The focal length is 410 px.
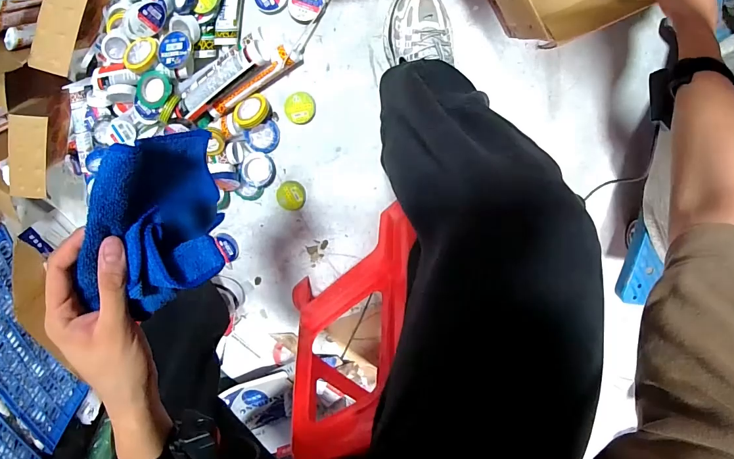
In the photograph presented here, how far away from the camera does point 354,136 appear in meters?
0.778

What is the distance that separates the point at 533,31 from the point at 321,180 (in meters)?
0.507

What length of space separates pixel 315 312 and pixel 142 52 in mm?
600

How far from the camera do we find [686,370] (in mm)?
166

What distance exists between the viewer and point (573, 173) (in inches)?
29.97

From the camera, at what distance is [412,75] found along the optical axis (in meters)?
0.475

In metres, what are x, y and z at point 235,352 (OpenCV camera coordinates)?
(-0.378, 0.338, 1.063)

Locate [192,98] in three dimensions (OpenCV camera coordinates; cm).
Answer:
(-33.3, -23.6, 67.7)

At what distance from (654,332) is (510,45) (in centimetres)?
61.2

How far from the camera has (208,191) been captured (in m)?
0.319

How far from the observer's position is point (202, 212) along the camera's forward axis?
11.61 inches

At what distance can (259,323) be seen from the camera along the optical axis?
1.026 m

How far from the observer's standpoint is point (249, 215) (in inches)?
34.46

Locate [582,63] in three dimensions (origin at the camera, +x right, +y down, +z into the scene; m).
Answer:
(0.410, -0.330, 0.663)

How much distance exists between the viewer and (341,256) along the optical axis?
0.904 metres

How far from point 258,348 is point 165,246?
879mm
